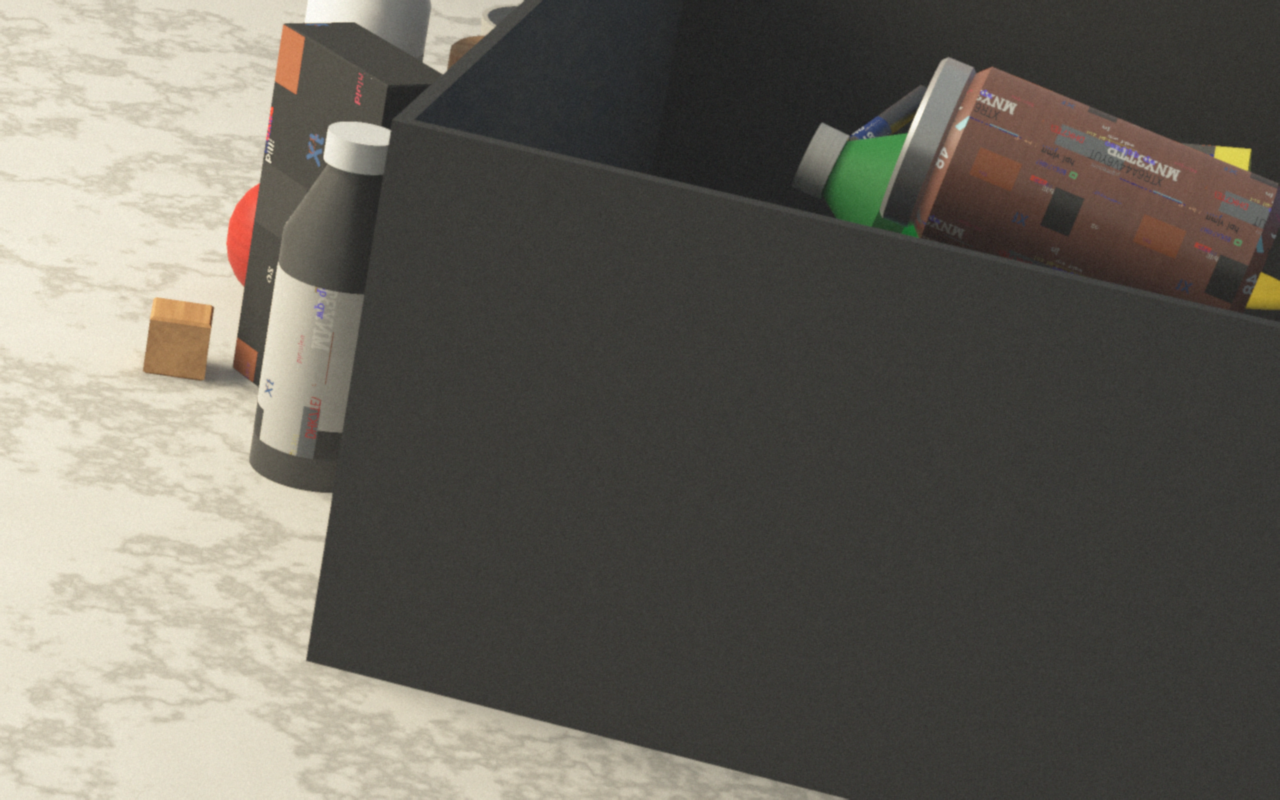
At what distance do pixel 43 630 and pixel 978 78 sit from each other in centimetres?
43.5

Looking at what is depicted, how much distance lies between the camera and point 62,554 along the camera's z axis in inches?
58.58

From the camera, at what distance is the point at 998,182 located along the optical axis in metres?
1.491

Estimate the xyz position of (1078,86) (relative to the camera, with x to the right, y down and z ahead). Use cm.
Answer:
(22.5, -16.1, 191.0)

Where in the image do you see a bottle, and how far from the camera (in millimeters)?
(318,313), 1565 millimeters

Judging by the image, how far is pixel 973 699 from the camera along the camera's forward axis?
54.48 inches

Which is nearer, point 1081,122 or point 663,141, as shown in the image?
point 1081,122

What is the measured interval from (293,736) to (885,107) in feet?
2.212

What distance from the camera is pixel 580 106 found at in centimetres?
170.8

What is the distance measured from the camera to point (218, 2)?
7.485 feet

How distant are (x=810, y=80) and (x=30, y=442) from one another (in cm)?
52.7

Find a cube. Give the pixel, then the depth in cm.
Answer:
[178,339], 168.0 cm

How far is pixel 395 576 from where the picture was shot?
1.417 m

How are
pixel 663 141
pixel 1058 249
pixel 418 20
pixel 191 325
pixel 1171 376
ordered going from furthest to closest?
1. pixel 663 141
2. pixel 418 20
3. pixel 191 325
4. pixel 1058 249
5. pixel 1171 376

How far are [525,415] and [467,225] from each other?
2.96 inches

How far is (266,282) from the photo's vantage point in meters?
1.681

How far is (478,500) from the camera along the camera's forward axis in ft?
4.593

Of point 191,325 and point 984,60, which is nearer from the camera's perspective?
point 191,325

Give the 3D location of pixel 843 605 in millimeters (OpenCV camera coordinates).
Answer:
(75, 76, 1383)
